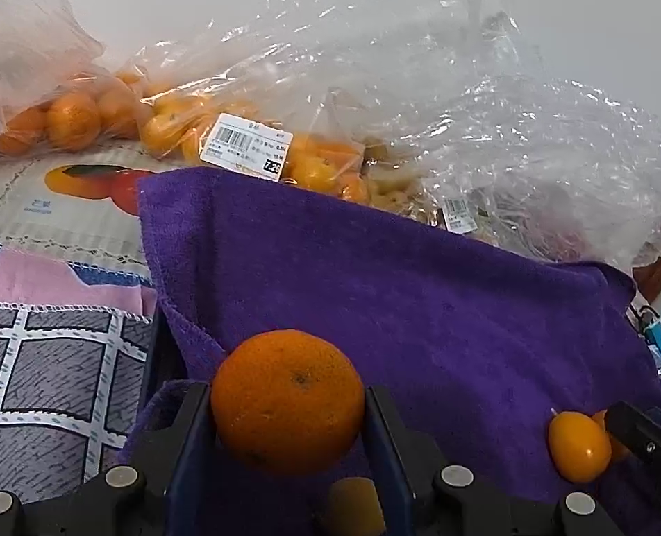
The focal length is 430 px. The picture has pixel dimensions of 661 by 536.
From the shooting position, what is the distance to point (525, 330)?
0.272 metres

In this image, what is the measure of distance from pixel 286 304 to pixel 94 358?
0.093 metres

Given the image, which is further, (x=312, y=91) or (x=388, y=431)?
(x=312, y=91)

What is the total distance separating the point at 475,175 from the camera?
29.5cm

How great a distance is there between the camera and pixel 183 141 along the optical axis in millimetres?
266

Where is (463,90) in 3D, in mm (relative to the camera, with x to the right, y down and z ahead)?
(105, -138, 301)

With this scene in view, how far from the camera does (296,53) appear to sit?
0.871 feet

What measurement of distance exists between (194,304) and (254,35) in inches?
7.97

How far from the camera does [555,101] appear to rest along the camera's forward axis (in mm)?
271

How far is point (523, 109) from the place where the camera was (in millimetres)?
288

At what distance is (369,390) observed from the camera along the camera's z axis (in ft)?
0.370

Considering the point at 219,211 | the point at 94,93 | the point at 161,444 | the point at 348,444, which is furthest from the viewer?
the point at 94,93

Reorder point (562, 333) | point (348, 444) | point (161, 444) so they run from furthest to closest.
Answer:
point (562, 333) → point (348, 444) → point (161, 444)

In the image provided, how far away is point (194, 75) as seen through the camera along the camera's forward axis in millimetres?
266

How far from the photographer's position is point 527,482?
0.174 meters

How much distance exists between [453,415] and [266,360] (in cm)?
12.4

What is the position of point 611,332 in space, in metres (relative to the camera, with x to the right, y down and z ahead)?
(0.219, 0.046, 0.276)

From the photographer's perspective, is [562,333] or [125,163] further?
[562,333]

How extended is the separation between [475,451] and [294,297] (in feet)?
0.378

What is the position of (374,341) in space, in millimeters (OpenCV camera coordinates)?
(22, 36, 208)

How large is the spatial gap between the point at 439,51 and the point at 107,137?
0.843 feet

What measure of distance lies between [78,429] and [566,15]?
0.493 metres

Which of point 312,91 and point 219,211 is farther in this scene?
point 312,91
